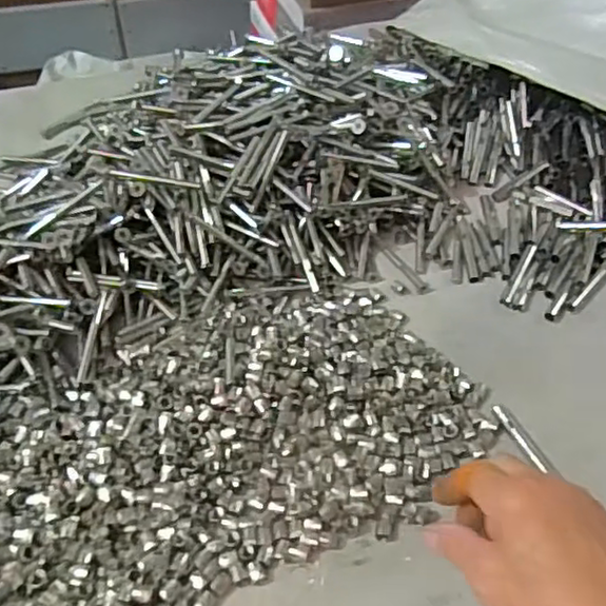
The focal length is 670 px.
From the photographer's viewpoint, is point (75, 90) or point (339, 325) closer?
point (339, 325)

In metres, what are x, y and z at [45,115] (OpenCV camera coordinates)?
(-0.294, -0.215, 0.765)

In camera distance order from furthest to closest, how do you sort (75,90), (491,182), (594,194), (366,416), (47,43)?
(47,43) > (75,90) > (491,182) > (594,194) > (366,416)

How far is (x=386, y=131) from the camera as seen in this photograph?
2.054 feet

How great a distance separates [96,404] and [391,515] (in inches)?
8.56

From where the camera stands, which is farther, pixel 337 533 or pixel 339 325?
pixel 339 325

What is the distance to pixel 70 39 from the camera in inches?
62.06

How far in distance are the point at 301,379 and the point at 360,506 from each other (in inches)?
3.87

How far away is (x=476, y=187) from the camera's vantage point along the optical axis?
65.0cm

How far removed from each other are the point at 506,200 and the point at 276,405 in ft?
1.023

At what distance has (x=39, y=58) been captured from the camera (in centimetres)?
157.4

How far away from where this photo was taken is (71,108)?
2.571 feet

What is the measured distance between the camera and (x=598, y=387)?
0.481 m

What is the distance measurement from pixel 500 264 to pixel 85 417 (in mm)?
351

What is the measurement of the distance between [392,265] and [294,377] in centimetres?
15.8

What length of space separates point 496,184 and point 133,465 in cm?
42.2

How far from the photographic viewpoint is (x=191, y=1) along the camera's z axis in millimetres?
1593

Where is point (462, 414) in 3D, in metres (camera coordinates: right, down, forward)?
(0.111, 0.077, 0.467)

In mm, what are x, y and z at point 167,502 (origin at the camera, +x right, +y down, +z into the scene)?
(-84, 123, 429)

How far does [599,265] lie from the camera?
558mm

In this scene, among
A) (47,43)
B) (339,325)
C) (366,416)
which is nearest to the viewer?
(366,416)

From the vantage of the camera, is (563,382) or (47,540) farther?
(563,382)

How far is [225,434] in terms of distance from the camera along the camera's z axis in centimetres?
46.2
